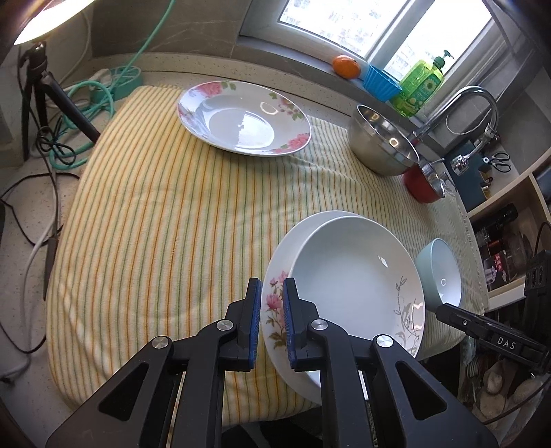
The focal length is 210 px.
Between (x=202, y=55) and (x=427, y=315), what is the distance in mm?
656

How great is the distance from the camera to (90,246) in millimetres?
141

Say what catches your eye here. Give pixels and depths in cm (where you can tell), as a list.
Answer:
- pale blue bowl (439,272): 25.2 cm
- red pot (424,186): 32.3 cm
- floral plate (276,310)
- faucet (446,107)
- steel bowl (382,145): 26.3 cm

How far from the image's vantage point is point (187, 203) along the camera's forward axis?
0.20m

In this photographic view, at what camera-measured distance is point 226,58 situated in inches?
13.49

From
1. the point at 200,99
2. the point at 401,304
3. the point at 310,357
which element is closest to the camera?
the point at 310,357

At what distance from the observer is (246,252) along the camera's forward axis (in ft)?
0.65

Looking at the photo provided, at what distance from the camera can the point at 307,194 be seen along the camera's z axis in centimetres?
25.4

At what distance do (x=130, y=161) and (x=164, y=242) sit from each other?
0.352 feet

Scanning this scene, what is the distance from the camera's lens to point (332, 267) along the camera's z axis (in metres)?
0.18

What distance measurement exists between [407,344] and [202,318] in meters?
0.20

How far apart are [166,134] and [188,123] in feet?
0.14

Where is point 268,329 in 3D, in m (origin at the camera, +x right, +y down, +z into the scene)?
(-0.003, 0.075, 0.146)

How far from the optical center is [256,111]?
0.932ft

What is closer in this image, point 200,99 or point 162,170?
point 162,170

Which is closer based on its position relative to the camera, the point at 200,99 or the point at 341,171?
the point at 200,99

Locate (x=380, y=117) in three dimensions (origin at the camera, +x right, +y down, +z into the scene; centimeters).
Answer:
(21.2, -21.8, 33.6)

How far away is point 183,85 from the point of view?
0.33 metres
